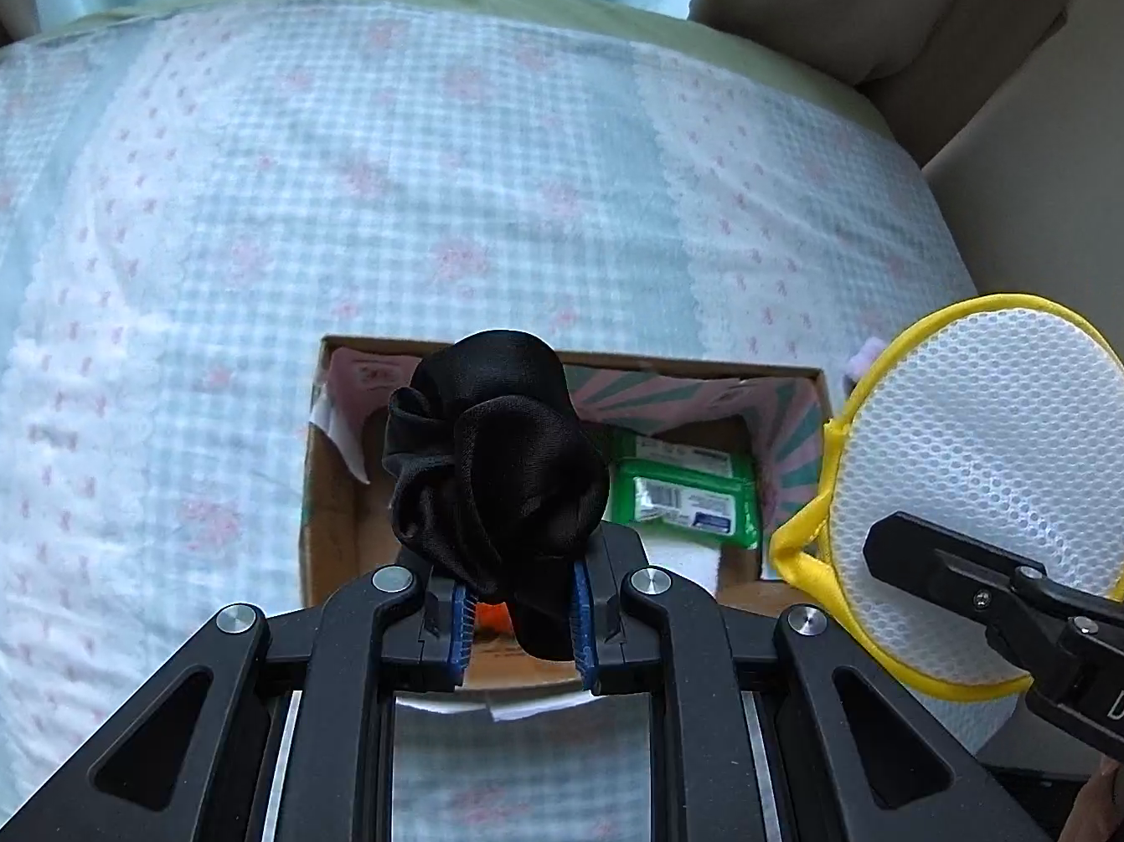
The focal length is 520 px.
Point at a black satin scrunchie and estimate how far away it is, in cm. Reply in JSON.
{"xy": [501, 491], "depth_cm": 8.6}
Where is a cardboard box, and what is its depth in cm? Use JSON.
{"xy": [347, 536], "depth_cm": 27.3}
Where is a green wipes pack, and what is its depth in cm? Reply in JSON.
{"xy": [691, 488], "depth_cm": 33.6}
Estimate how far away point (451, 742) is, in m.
0.264
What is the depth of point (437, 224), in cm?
40.1
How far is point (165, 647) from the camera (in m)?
0.244
